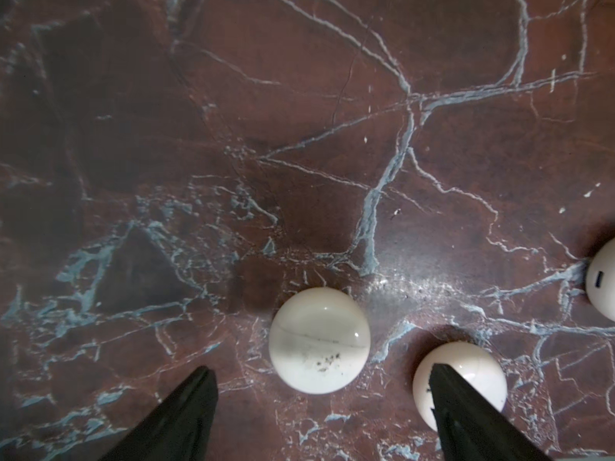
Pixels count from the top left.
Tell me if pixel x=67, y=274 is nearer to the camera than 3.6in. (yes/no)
no
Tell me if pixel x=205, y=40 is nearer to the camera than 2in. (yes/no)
no
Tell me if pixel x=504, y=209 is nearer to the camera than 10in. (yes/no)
yes
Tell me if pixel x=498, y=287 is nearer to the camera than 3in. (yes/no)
no
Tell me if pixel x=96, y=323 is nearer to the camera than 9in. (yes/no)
yes
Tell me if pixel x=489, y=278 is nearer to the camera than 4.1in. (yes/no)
no
